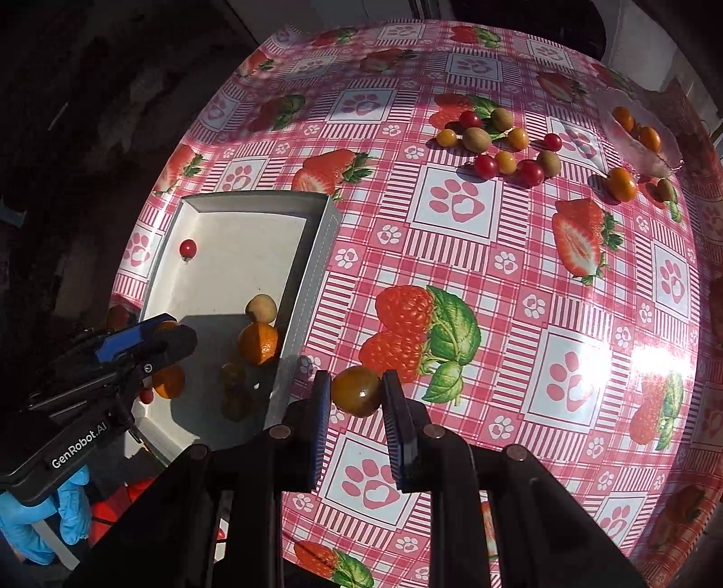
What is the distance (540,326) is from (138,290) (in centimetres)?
46.2

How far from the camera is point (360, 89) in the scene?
0.917ft

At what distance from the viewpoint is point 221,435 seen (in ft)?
0.772

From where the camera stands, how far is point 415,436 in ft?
0.259

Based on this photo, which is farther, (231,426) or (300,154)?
(300,154)

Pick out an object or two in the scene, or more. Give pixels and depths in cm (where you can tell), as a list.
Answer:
- yellow cherry tomato (355, 390): 11.2 cm
- tray (312, 258): 20.8 cm
- clear glass dish (631, 151)
- strawberry-print tablecloth (452, 253): 21.1 cm

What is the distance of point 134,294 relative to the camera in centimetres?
29.7

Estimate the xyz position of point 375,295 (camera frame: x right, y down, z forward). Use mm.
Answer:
(16, -11, 223)

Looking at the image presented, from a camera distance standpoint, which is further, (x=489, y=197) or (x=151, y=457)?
(x=151, y=457)

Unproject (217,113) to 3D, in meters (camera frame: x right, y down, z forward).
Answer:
(-0.219, -0.310, 0.323)

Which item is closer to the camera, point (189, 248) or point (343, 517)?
point (343, 517)

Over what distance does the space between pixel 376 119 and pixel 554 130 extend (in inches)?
8.19

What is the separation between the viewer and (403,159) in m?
0.241

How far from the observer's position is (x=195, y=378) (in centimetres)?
25.6

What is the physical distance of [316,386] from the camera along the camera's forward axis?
0.359ft

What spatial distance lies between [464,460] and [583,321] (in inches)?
7.36

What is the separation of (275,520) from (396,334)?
17.3cm

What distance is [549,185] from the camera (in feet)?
0.640
